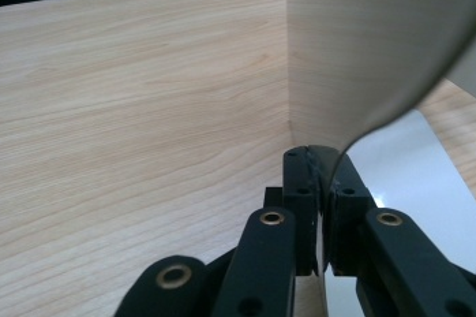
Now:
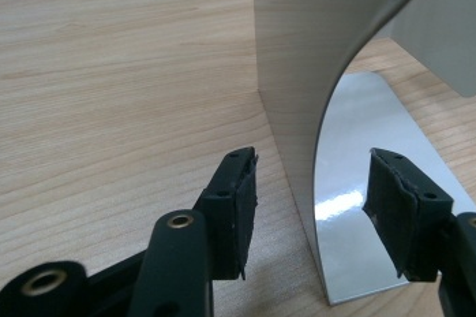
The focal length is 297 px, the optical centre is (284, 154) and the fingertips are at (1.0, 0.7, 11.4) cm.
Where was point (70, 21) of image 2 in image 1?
[41, 65]
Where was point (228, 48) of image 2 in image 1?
[194, 84]
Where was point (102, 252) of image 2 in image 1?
out of view
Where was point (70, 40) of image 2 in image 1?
[38, 85]
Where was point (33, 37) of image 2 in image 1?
[2, 84]
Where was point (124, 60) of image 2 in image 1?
[88, 103]
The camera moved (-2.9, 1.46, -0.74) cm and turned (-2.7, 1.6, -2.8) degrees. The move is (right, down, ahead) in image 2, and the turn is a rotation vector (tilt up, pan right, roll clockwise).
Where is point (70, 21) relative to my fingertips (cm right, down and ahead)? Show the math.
In image 1: (41, 65)
Lens distortion: small
Corrected for the turn = (41, 65) rotated by (2.7, -1.6, 2.8) degrees = (28, 35)
Shift in x = 28 − 70 = -42 px
Pixels from centre = 28 − 284 = -256 px
Depth = (focal length × move right − pixels from centre × move ahead) ÷ shift = (297 × (-2.9) − (-256) × (-0.74)) ÷ (-42) = (-861.3 − 189.44) ÷ (-42) = -1050.74 ÷ (-42) = 25.0 cm
Right of the camera ≈ -18.2 cm
Down from the camera ≈ -11.4 cm
From the fingertips = (right, down, depth) − fingertips = (-18.2, -11.4, 25.0) − (1.0, 0.7, 11.4) = (-19.2, -12.1, 13.6) cm
Would closing now pinch that exact spot? no
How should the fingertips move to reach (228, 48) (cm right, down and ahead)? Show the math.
In image 1: (194, 84)
Lens distortion: small
Corrected for the turn = (194, 84) rotated by (2.7, -1.6, 2.8) degrees = (188, 64)
Shift in x = 188 − 228 = -40 px
Pixels from centre = 188 − 284 = -96 px
Depth = (focal length × move right − pixels from centre × move ahead) ÷ shift = (297 × (-2.9) − (-96) × (-0.74)) ÷ (-40) = (-861.3 − 71.04) ÷ (-40) = -932.34 ÷ (-40) = 23.3 cm
Right of the camera = (x − centre x) × depth ÷ focal length = (228 − 284) × 23.3 ÷ 297 = -4.4 cm
Down from the camera = (y − centre y) × depth ÷ focal length = (48 − 154) × 23.3 ÷ 297 = -8.3 cm
From the fingertips = (right, down, depth) − fingertips = (-4.4, -8.3, 23.3) − (1.0, 0.7, 11.4) = (-5.4, -9.0, 11.9) cm
Would closing now pinch that exact spot? no
